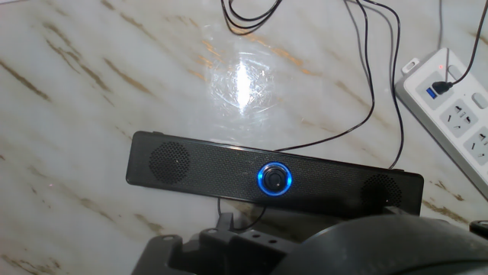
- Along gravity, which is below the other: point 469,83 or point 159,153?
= point 469,83
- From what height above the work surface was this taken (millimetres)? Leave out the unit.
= 427
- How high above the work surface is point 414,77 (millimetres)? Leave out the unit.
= 29
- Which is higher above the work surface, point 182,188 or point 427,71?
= point 182,188
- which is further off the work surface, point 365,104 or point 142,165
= point 142,165
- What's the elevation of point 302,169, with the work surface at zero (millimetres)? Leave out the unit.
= 57
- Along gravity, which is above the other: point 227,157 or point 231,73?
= point 227,157
